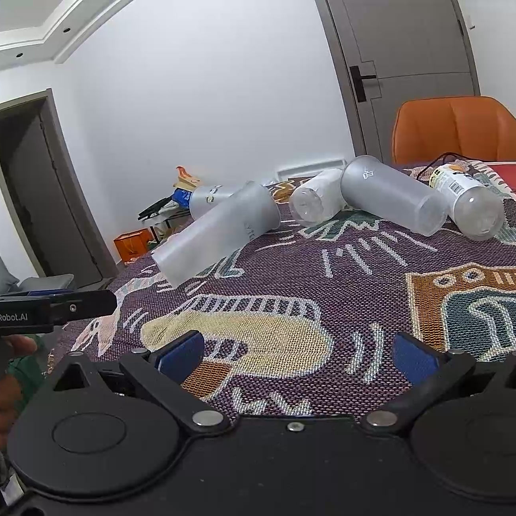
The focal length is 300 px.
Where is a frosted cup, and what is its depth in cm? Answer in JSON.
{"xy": [248, 214], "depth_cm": 41.0}
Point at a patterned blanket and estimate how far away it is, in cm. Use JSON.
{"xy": [299, 318], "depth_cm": 26.9}
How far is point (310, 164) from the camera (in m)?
1.876
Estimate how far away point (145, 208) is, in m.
2.290
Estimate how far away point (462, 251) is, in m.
0.276
